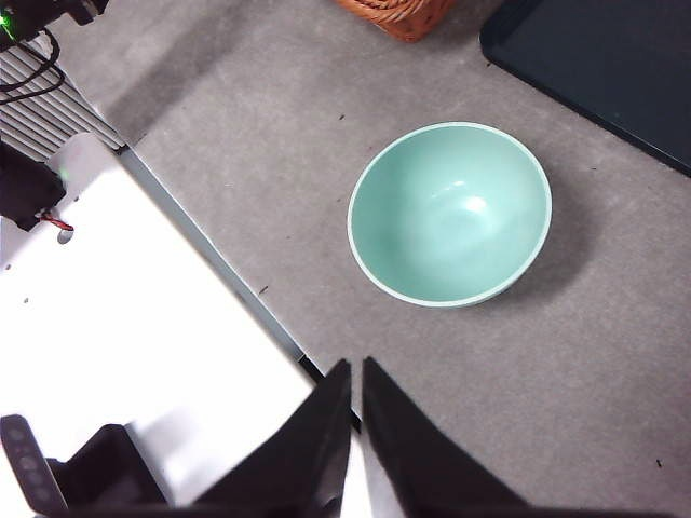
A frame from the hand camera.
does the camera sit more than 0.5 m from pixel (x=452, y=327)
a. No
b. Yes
a
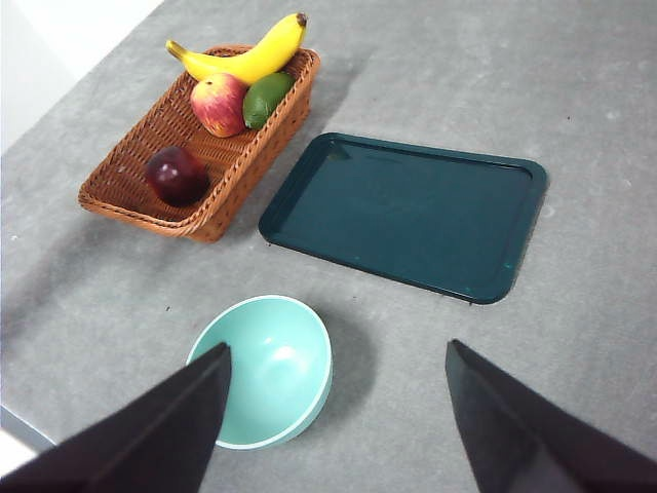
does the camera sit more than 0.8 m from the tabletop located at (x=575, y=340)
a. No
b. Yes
a
